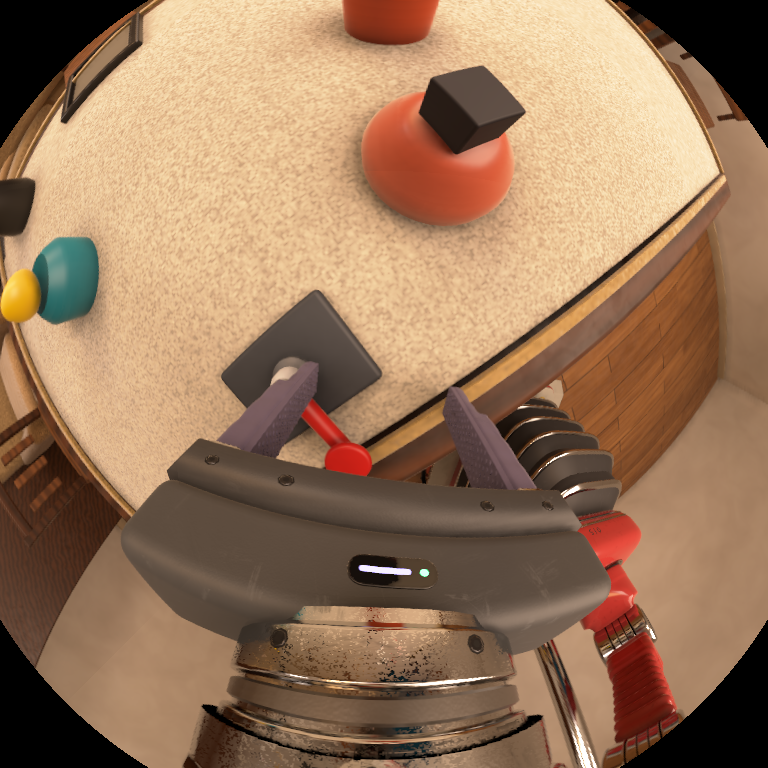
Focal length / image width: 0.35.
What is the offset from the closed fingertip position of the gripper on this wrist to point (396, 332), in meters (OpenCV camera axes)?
(0.011, -0.045, 0.006)

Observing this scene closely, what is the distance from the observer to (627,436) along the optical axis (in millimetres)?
1316

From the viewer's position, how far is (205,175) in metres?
0.150

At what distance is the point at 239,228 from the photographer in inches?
6.83

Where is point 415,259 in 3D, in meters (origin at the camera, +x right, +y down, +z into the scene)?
(0.024, -0.096, 0.194)

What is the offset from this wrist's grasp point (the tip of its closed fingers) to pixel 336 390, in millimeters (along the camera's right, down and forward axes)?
(-38, 1, 14)

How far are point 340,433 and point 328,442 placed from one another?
12 mm

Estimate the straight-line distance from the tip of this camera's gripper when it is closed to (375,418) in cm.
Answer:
4.3

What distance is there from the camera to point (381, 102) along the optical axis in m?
0.139

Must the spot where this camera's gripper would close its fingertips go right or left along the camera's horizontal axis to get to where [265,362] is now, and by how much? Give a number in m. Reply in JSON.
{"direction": "left", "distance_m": 0.097}

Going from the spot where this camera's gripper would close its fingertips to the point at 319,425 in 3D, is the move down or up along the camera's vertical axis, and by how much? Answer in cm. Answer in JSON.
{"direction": "down", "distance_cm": 2.8}

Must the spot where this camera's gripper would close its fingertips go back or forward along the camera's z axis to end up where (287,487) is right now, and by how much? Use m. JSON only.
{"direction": "back", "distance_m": 0.143}

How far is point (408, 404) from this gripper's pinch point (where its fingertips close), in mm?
40

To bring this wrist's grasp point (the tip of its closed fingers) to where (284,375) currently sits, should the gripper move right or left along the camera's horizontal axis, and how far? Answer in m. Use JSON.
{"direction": "left", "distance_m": 0.070}

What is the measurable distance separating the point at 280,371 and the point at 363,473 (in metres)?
0.102

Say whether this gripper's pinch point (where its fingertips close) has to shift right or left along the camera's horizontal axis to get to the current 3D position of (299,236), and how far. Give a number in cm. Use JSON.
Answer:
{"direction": "left", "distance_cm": 6.4}

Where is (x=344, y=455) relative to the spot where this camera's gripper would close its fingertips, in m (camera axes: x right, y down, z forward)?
(-0.029, 0.051, -0.008)

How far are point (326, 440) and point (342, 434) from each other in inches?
0.55

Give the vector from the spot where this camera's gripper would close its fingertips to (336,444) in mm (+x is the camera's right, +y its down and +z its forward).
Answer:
(-35, 42, -6)

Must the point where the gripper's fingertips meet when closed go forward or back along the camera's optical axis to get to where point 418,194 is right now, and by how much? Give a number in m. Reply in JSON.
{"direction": "back", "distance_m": 0.062}
